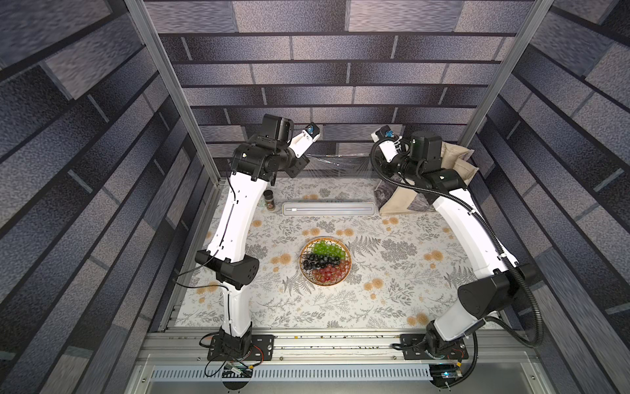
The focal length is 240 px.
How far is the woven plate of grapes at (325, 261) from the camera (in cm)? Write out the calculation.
Physical size ≈ 19.7 cm
Edges: (307, 279), (343, 243)
Apparent size = √((343 - 307)² + (279 - 243)²) = 51 px
Depth = focal length × physical size / apparent size = 240 × 19.7 / 51 = 92.7 cm
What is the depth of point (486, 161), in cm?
95.9
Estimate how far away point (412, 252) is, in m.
0.975
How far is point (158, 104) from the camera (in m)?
0.831
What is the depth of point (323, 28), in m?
0.779
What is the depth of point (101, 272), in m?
0.609
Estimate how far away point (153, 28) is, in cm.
75.7
